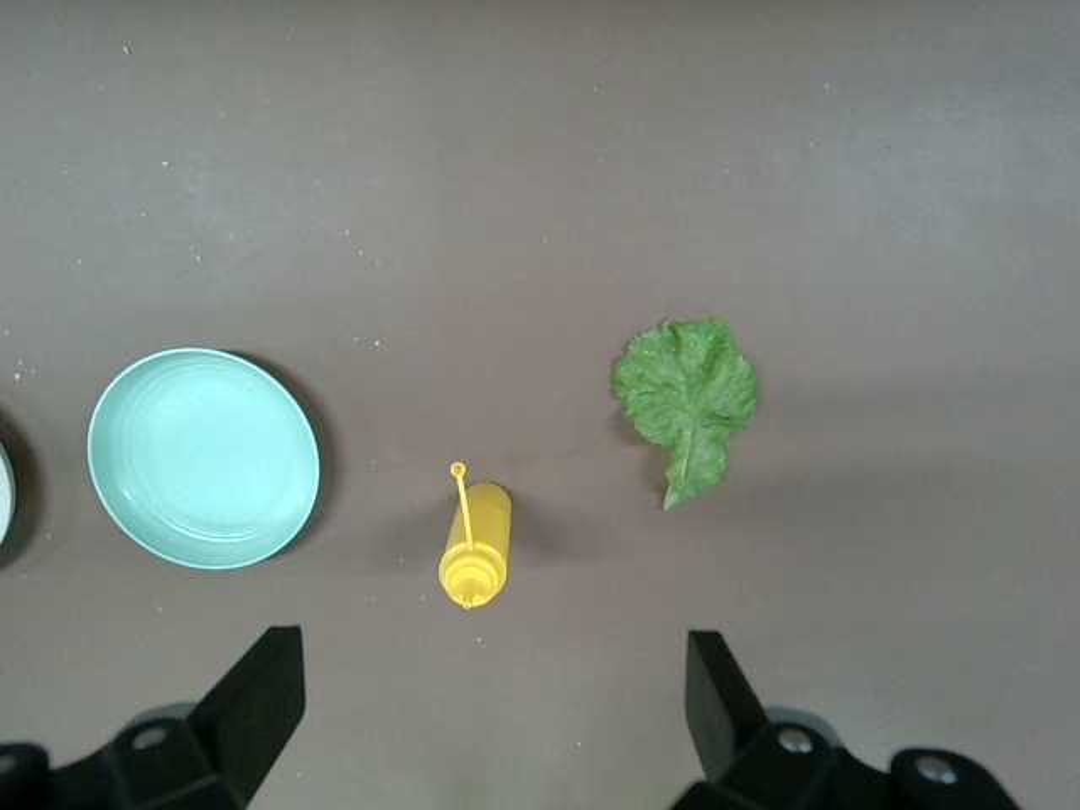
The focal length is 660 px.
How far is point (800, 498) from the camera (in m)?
0.600
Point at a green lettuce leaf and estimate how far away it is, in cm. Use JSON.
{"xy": [684, 383], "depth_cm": 56.7}
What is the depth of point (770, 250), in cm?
55.5
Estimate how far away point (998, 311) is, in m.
0.567
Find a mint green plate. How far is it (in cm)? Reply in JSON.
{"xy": [199, 446], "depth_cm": 57.8}
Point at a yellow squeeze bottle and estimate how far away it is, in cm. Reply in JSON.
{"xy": [478, 544], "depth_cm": 46.2}
